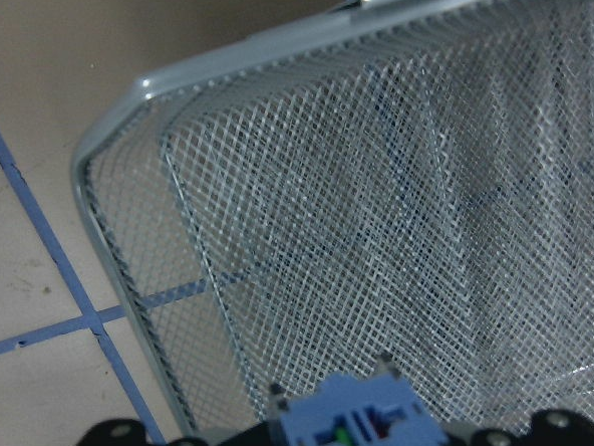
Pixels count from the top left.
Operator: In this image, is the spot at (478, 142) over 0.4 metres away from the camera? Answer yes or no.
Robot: no
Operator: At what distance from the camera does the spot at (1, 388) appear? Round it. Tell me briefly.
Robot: Depth: 0.35 metres.
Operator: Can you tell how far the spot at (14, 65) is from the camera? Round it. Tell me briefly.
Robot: Close to 0.28 metres.
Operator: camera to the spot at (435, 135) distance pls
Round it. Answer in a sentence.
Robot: The camera is 0.28 metres from the spot at (435, 135).
